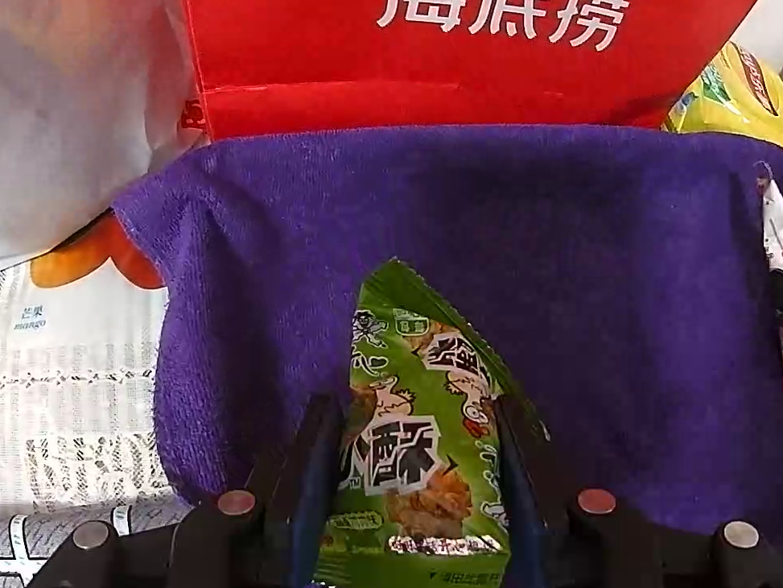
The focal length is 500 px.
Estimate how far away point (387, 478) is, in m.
0.091
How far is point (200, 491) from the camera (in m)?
0.113
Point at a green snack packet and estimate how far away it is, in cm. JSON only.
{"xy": [419, 517], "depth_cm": 8.3}
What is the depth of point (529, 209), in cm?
21.4
